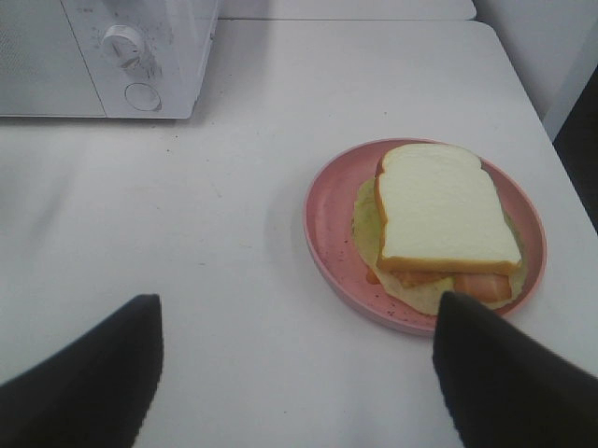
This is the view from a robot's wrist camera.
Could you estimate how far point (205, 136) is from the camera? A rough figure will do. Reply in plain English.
In this image, the depth of point (205, 136) is roughly 53cm.
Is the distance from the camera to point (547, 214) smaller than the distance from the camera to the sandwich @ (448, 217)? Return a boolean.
false
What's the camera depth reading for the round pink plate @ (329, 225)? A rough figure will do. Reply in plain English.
The photo places the round pink plate @ (329, 225) at a depth of 43cm.
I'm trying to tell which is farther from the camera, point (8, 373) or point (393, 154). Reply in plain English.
Between point (8, 373) and point (393, 154), the greater distance from the camera belongs to point (393, 154).
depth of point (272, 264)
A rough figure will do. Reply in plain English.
Point (272, 264) lies at roughly 42cm from the camera.
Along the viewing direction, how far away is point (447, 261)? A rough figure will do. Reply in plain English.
In this image, the depth of point (447, 261) is roughly 36cm.
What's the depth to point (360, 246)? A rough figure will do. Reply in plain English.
Seen from the camera, point (360, 246) lies at a depth of 41cm.
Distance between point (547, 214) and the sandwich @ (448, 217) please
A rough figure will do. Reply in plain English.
Straight-line distance, point (547, 214) to the sandwich @ (448, 217): 14cm.
